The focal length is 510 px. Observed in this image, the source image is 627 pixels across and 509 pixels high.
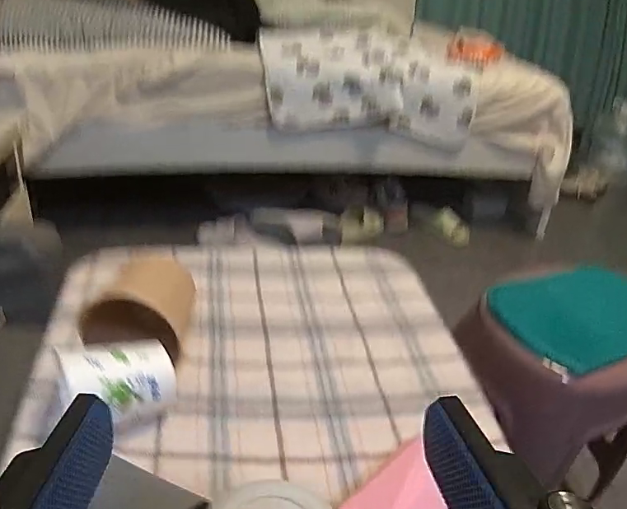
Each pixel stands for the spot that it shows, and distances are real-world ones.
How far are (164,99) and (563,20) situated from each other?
9.680 feet

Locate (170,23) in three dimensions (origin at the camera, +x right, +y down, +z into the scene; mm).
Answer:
(-428, -723, 1417)

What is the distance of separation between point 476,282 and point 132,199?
3.969 feet

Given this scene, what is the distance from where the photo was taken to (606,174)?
254.8cm

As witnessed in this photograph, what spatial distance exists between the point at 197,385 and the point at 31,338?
451 millimetres

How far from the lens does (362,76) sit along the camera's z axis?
56.25 inches

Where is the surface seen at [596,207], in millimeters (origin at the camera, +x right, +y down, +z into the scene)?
(1409, -241, 2229)

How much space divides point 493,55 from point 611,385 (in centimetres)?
151.8

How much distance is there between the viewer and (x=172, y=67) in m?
1.337

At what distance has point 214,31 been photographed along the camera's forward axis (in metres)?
1.449

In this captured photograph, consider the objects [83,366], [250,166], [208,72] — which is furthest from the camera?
[250,166]

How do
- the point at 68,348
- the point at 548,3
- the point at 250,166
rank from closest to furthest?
the point at 68,348, the point at 250,166, the point at 548,3

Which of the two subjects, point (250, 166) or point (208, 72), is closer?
point (208, 72)

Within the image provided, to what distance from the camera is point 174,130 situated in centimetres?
137.8

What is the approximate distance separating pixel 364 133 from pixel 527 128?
1.923 feet

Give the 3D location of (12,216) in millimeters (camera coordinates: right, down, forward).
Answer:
(-815, -111, 1209)

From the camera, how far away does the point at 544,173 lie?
1.633 m

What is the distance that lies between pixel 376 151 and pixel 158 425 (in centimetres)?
129.7

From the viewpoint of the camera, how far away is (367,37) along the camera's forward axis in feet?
5.106

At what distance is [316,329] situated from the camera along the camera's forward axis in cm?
48.5

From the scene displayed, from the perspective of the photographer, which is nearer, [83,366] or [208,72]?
[83,366]

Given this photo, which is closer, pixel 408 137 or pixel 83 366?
pixel 83 366

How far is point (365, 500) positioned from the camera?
10.46 inches
